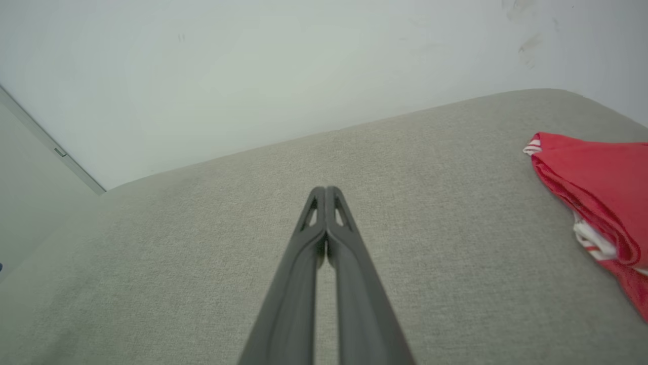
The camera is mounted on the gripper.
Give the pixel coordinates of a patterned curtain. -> I don't see a patterned curtain.
Any garment in view? Write 1 for yes and 0 for no. -> 1
please estimate depth for the spot at pixel x=542, y=286
Tell me briefly. -> Roughly 17.7 cm.
Report the depth value at the spot at pixel x=198, y=17. Tell me briefly. -> Estimated at 55.4 cm.
